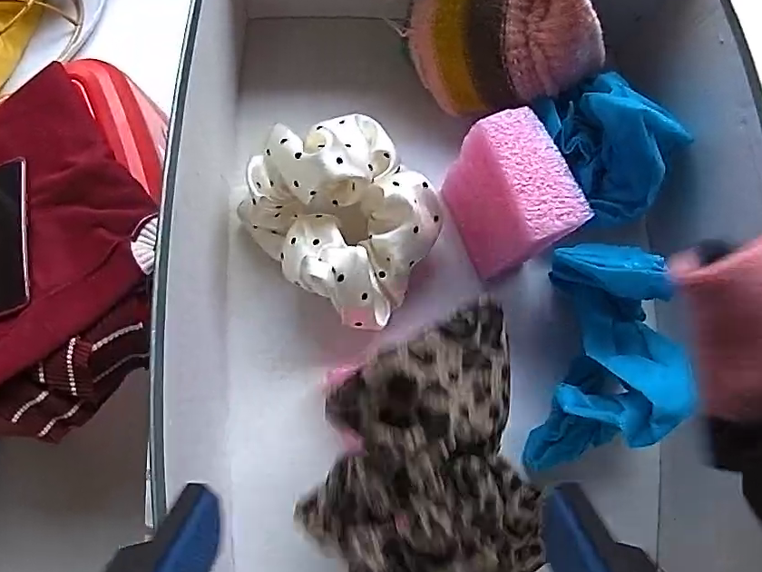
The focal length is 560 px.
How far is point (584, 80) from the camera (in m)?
0.212
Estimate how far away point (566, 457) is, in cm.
21.4
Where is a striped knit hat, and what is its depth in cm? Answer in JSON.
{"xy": [504, 22], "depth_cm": 19.0}
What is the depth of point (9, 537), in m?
0.717
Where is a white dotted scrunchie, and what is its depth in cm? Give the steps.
Location: (341, 221)
Edge pixels: (262, 148), (417, 265)
Apparent size = √((417 - 262)² + (265 - 148)²) = 194 px
Real size ≈ 7.2 cm
Distance from the camera = focal length × real size / apparent size = 560 × 7.2 / 194 = 20.8 cm
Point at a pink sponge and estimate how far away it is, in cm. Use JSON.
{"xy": [522, 194], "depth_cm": 17.3}
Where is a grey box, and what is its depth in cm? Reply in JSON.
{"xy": [187, 185], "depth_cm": 15.3}
